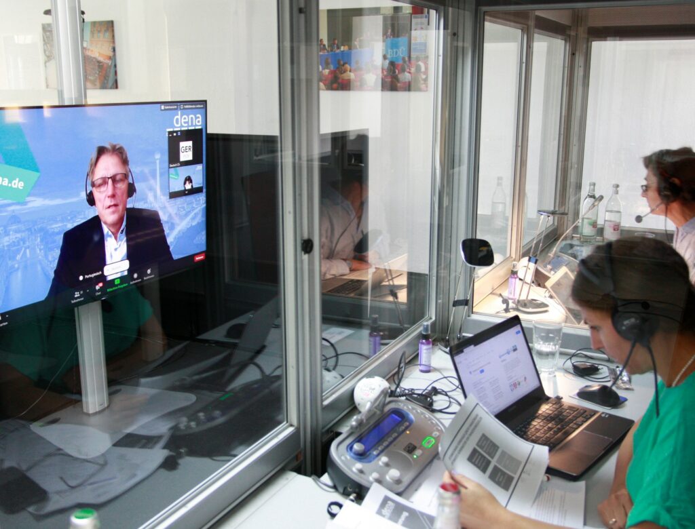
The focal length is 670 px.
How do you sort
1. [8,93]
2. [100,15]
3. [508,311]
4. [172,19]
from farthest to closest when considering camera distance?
[508,311]
[172,19]
[100,15]
[8,93]

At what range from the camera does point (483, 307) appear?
2.82 m

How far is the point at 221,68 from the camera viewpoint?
242 centimetres

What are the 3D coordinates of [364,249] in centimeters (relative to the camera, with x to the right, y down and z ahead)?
(6, -5, 243)

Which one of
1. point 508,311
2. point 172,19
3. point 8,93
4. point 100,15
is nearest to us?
point 8,93

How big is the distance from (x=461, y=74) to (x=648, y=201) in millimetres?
859

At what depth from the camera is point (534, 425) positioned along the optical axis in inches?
77.1

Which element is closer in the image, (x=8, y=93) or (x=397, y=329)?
(x=8, y=93)

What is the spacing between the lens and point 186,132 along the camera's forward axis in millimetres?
2188

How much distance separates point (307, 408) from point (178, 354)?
90 cm

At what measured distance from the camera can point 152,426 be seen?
217 centimetres

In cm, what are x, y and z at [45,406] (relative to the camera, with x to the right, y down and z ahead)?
(-98, 46, 218)

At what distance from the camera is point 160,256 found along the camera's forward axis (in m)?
2.20

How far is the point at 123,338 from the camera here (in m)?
2.41

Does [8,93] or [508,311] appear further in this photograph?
[508,311]

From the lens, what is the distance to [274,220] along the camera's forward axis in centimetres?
192

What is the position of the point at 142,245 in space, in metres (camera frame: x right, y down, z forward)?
(-0.64, -0.06, 2.10)

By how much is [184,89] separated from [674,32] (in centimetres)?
173

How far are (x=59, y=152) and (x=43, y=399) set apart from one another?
889mm

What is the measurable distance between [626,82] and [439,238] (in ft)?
2.98

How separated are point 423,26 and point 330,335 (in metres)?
1.19

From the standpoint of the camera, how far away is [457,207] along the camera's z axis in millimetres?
2770

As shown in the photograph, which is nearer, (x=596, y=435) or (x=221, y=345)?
(x=596, y=435)
